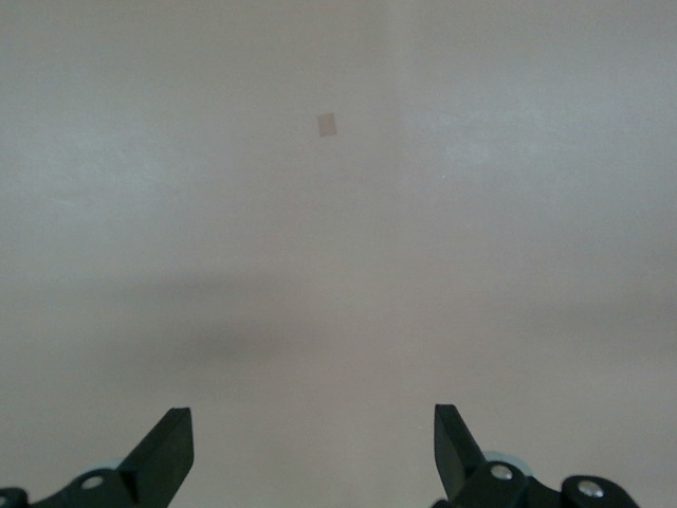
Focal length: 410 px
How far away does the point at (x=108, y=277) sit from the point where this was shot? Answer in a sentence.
The scene depth at the point at (x=108, y=277) is 60.5 cm.
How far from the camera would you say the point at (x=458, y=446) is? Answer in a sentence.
The point at (x=458, y=446) sits 11.8 cm from the camera.
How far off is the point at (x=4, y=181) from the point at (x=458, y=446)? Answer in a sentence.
The 3D distance between the point at (x=458, y=446) and the point at (x=4, y=181) comes to 71.5 cm.
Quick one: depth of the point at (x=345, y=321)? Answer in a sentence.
In camera coordinates, the point at (x=345, y=321) has a depth of 61.0 cm.
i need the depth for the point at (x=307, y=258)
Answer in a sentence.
Along the camera's viewing axis, the point at (x=307, y=258) is 59.6 cm out.
